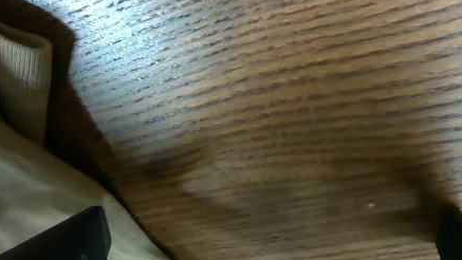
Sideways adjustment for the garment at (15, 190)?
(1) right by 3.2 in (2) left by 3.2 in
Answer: 2
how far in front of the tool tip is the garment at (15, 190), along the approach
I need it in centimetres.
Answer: 1.0 cm
